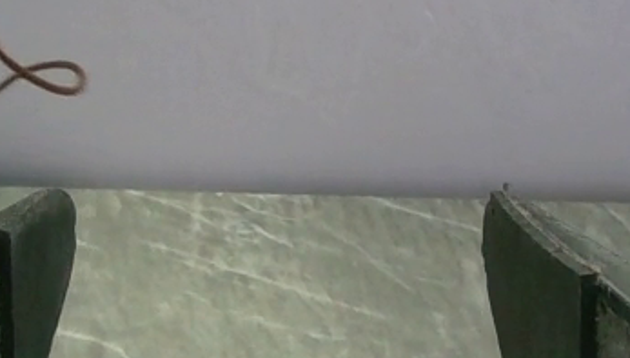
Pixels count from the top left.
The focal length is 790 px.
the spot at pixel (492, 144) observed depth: 72.2 centimeters
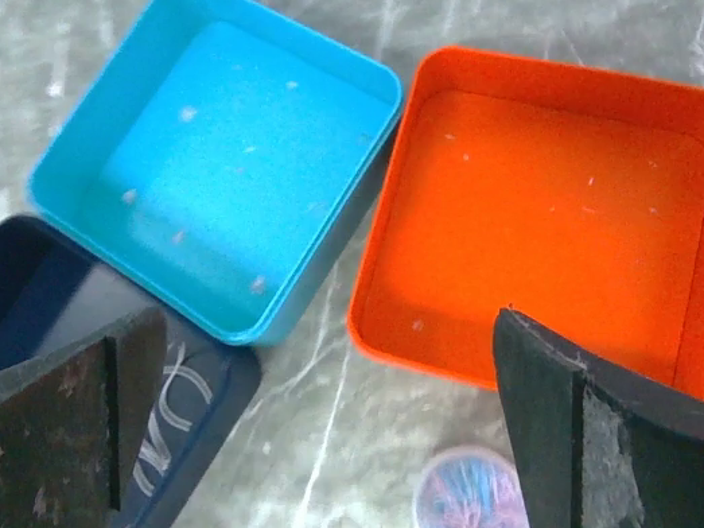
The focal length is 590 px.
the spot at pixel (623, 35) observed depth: 37.8 centimeters
